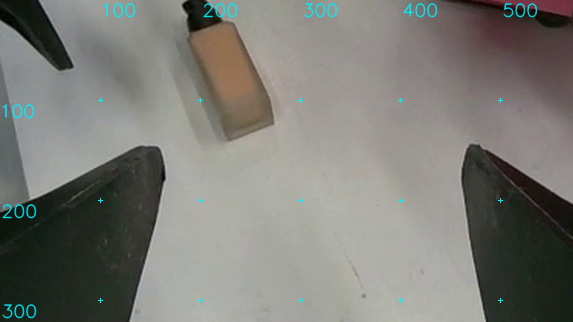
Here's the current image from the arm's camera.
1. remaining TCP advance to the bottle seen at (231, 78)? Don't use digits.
fifteen centimetres
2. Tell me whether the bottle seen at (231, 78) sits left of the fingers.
yes
